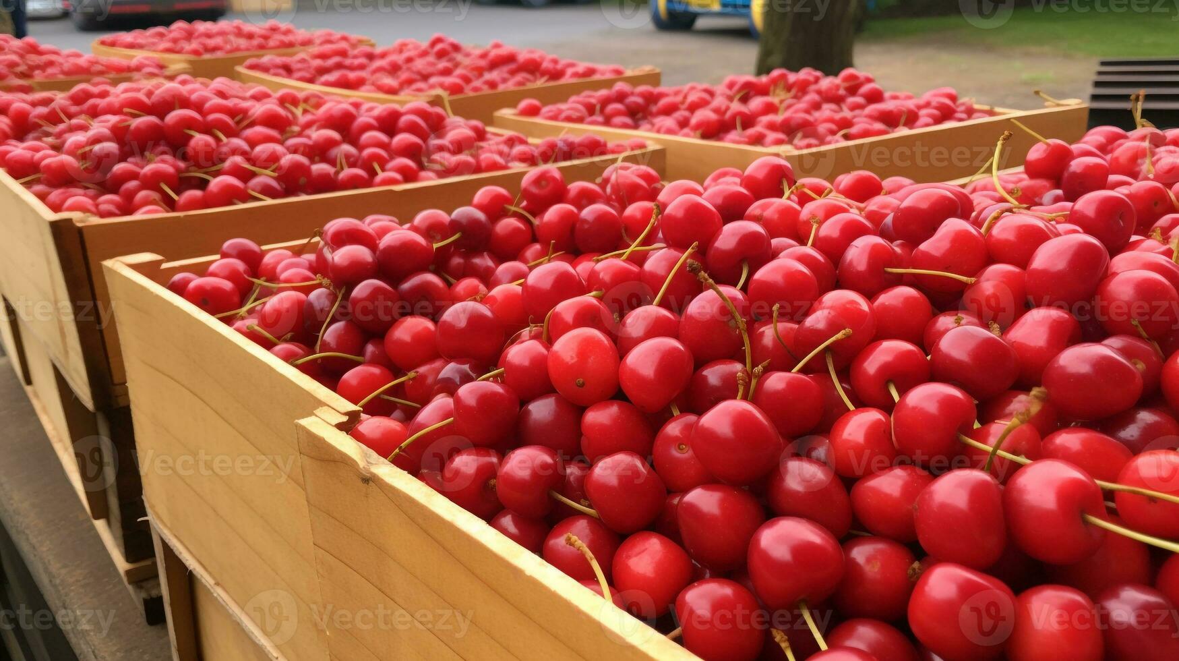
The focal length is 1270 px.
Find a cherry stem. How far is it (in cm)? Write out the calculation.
Location: (731, 311)
Endpoints: (697, 262), (752, 369)
Span in pixels = √((752 − 697)² + (369 − 262)²) = 120 px
Actual span ≈ 3.6 cm
Depth = focal length × actual span ÷ span in pixels = 1270 × 3.6 ÷ 120 = 38.1 cm
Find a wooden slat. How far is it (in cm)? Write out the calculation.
Location: (284, 223)
Endpoints: (86, 261), (657, 148)
Span in pixels = √((657 − 86)² + (261 − 148)²) = 582 px
Actual span ≈ 27.8 cm
Depth = focal length × actual span ÷ span in pixels = 1270 × 27.8 ÷ 582 = 60.7 cm
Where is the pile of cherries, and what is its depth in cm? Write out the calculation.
Location: (764, 108)
Endpoints: (516, 108), (987, 111)
Span in pixels = √((987 − 516)² + (111 − 108)²) = 471 px
Actual span ≈ 31.1 cm
Depth = focal length × actual span ÷ span in pixels = 1270 × 31.1 ÷ 471 = 83.9 cm
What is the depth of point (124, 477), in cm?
60.7
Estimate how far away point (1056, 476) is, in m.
0.337
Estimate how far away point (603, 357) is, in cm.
39.3
